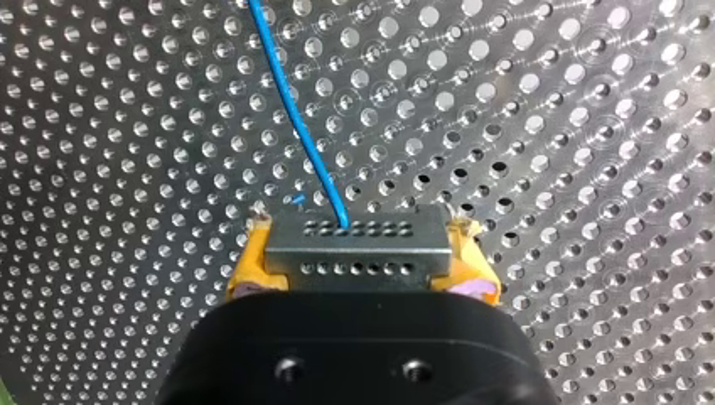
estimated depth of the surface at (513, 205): 265 mm.
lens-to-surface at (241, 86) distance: 282 mm.
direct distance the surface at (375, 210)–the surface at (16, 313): 316 mm.
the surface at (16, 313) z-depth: 404 mm.
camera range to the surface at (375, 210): 287 mm.
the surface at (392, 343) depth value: 79 mm.
